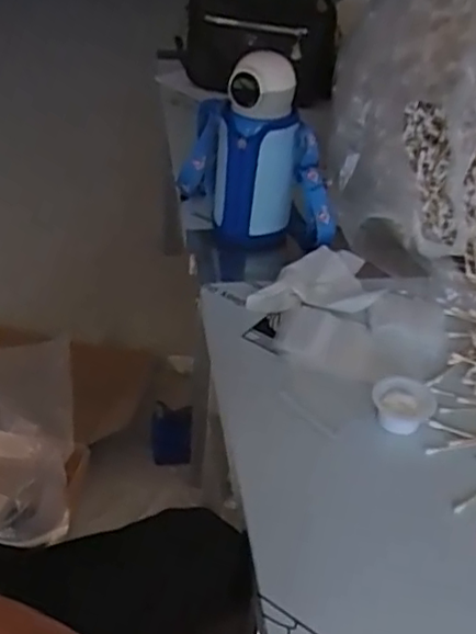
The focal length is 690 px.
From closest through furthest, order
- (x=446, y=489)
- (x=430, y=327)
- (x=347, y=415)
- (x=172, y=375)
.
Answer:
(x=446, y=489) < (x=347, y=415) < (x=430, y=327) < (x=172, y=375)

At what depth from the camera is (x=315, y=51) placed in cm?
113.2

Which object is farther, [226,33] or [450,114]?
[226,33]

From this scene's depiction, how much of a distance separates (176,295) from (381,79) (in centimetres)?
64.1

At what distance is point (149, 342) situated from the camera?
4.394 ft

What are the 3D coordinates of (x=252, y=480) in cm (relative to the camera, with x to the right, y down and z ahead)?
(1.3, 13.9, 58.1)

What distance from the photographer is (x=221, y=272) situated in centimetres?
80.6

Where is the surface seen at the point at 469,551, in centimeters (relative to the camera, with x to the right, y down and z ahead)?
(17.4, 17.6, 52.0)

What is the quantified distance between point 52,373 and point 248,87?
0.56 meters

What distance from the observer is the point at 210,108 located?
784 millimetres

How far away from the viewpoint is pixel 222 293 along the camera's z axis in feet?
2.46

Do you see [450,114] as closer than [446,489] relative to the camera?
No

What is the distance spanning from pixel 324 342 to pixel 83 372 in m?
0.83

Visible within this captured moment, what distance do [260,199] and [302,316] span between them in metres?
0.17

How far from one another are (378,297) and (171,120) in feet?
2.19

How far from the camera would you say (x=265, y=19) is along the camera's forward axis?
1160 millimetres

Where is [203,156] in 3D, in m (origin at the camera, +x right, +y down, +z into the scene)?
(-0.042, -0.195, 0.851)

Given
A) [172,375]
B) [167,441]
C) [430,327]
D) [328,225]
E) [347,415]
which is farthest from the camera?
[172,375]

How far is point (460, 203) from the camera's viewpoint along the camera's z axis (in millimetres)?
766

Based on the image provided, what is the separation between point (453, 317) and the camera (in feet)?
2.41

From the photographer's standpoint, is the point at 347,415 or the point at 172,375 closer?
the point at 347,415

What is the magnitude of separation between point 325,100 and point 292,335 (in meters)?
0.60

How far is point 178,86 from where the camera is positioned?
124.4 centimetres
